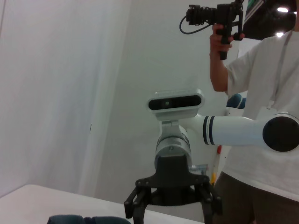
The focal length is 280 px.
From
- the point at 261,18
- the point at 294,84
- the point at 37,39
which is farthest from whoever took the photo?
the point at 261,18

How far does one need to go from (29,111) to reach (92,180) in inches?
32.06

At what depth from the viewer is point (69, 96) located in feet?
3.213

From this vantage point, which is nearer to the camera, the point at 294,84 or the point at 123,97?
the point at 294,84

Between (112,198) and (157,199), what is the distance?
1.177m

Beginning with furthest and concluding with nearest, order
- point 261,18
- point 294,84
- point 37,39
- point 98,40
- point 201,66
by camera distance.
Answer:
point 261,18, point 201,66, point 98,40, point 294,84, point 37,39

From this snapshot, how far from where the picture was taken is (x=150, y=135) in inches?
60.46

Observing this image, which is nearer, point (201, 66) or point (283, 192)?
point (283, 192)

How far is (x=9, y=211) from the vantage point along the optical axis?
26.56 inches

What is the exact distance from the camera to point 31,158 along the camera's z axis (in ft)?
2.699

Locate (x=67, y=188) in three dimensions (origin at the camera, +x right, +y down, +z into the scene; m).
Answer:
(-0.318, 0.304, 1.160)

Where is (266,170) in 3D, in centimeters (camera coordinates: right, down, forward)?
(36.8, 17.5, 87.8)

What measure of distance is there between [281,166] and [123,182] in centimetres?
91.1

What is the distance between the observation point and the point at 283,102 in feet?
2.837

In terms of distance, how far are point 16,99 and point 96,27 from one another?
1.605 feet

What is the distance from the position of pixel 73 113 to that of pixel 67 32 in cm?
31.7

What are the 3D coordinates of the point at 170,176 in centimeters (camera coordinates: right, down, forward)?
(3.8, 10.1, 45.6)

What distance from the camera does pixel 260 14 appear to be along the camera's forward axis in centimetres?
448.0

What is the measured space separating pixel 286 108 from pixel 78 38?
67.8 cm

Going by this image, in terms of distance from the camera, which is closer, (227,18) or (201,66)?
(227,18)

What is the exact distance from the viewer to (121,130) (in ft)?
5.040

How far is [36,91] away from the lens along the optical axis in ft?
2.489

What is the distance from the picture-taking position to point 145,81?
4.947 feet
